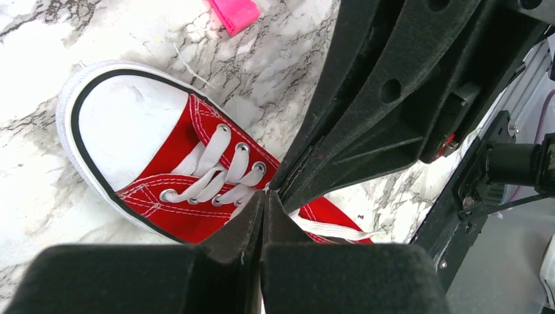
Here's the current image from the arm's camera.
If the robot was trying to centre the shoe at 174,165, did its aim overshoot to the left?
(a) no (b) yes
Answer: a
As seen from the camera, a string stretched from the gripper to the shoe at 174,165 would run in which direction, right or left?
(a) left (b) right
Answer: a
